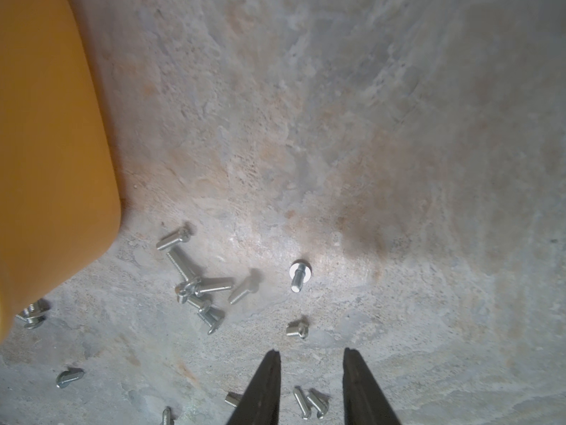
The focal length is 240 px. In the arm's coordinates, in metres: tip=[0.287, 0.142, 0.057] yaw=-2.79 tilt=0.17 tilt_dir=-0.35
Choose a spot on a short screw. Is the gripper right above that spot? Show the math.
Short screw: at (71, 375)
Where the gripper would land: (324, 288)
Gap right in the picture ≈ -0.211 m
Gap up in the picture ≈ -0.101 m
Picture right, in the arm's axes = (cos(yaw), sin(yaw)) = (cos(-2.79), sin(-2.79)) = (-0.939, -0.344)
Picture up, in the arm's axes = (-sin(yaw), cos(yaw)) = (0.344, -0.939)
Move = gap right * picture right + gap up * picture up = -0.211 * (-0.939, -0.344) + (-0.101) * (0.344, -0.939) = (0.163, 0.167) m
Target = tip + move = (0.287, 0.142) + (0.163, 0.167) = (0.450, 0.309) m
Distance to move = sqrt(0.163^2 + 0.167^2) = 0.233 m
Lined up (within 0.02 m)? 0.233 >= 0.02, so no
